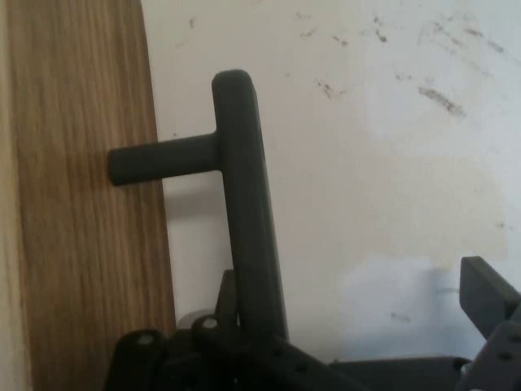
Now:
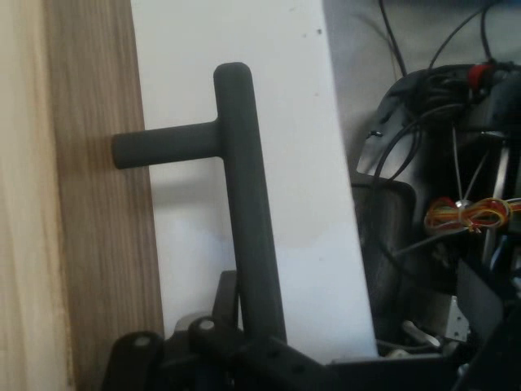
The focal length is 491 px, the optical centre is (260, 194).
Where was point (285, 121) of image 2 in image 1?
out of view
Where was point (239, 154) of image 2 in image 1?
moved
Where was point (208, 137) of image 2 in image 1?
moved
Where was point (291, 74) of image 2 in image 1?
out of view
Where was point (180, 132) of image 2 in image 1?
moved
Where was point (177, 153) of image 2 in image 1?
moved
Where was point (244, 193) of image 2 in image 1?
moved
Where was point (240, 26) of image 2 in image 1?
out of view
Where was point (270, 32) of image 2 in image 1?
out of view
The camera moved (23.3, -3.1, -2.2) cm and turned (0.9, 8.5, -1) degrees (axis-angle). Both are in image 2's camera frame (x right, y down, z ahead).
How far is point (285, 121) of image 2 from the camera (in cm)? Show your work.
Same point in image 1: out of view, so can't triangulate
Depth: about 26.0 cm
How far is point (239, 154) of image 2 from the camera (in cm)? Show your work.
Same point in image 1: it moved, so can't triangulate
Depth: about 15.9 cm
